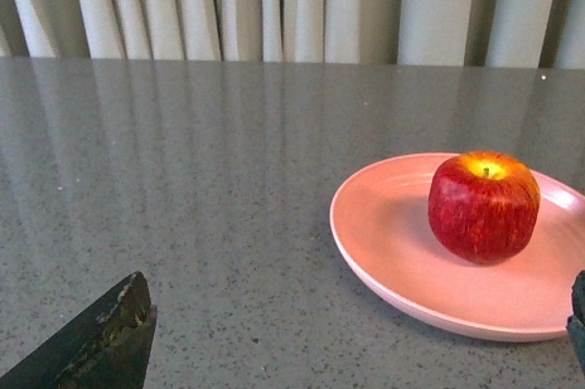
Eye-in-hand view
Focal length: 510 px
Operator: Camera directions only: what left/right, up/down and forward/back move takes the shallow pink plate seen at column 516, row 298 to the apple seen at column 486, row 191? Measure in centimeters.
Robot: left by 2.3 cm, up by 6.8 cm and back by 1.0 cm
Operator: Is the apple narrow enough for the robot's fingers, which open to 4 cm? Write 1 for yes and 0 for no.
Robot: 0
